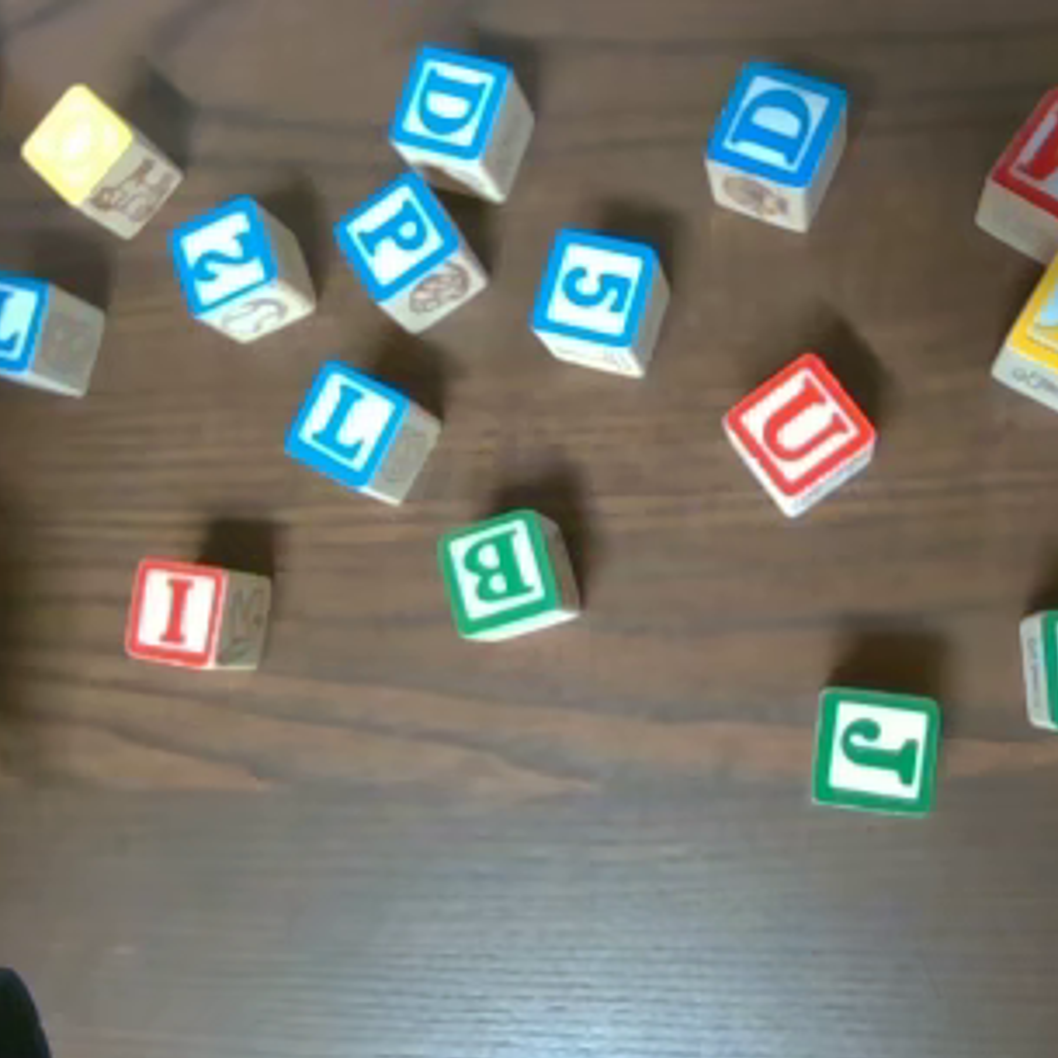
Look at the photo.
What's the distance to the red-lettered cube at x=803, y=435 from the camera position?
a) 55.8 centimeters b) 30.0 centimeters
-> b)
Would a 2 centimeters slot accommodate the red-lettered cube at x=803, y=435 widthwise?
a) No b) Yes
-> a)
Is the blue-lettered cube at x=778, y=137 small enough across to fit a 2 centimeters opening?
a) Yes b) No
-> b)
